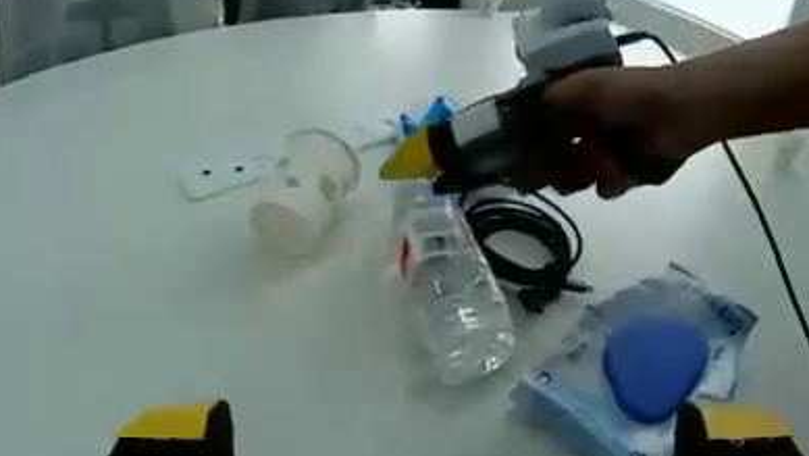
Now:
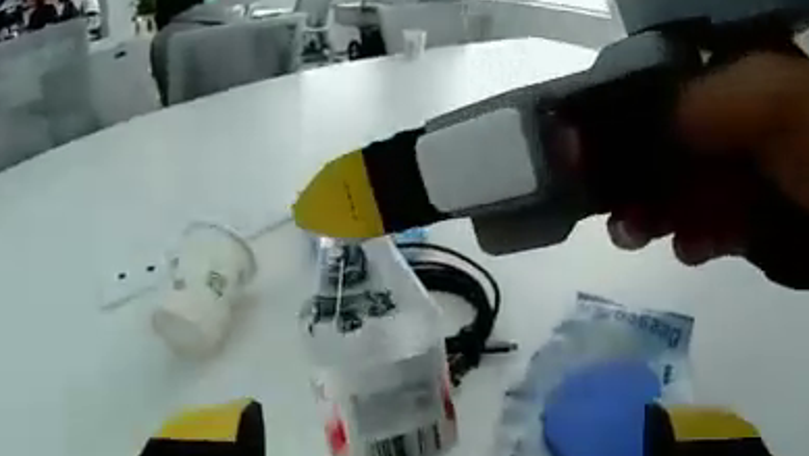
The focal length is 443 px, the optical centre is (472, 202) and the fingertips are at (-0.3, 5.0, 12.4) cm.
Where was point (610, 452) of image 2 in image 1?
[654, 388]
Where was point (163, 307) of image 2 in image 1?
[274, 201]
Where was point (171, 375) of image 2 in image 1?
[264, 268]
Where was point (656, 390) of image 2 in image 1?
[704, 359]
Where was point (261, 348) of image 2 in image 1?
[357, 256]
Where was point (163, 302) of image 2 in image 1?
[273, 198]
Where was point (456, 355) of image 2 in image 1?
[540, 285]
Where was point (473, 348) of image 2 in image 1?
[555, 282]
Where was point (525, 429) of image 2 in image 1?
[589, 338]
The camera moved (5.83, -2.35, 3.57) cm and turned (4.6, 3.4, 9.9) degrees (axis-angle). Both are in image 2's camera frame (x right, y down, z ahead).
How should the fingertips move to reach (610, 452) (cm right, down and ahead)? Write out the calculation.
Match in image 1: (654, 388)
Lens distortion: too large to triangulate
Estimated depth ≈ 22.3 cm
Right of the camera ≈ 8.2 cm
Down from the camera ≈ 14.8 cm
Offset = (right, down, depth) − fingertips = (8.2, 14.8, 22.3) − (-0.3, 5.0, 12.4) = (8.5, 9.8, 9.9) cm
If I closed now, would that point be between the fingertips? no
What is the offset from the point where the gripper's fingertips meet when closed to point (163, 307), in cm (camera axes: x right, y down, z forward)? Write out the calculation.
Match in image 1: (274, 201)
Lens distortion: too large to triangulate
Estimated depth ≈ 24.6 cm
Right of the camera ≈ -21.5 cm
Down from the camera ≈ 7.3 cm
Offset = (right, down, depth) − fingertips = (-21.5, 7.3, 24.6) − (-0.3, 5.0, 12.4) = (-21.2, 2.3, 12.2) cm
If I closed now, would that point be between the fingertips? no
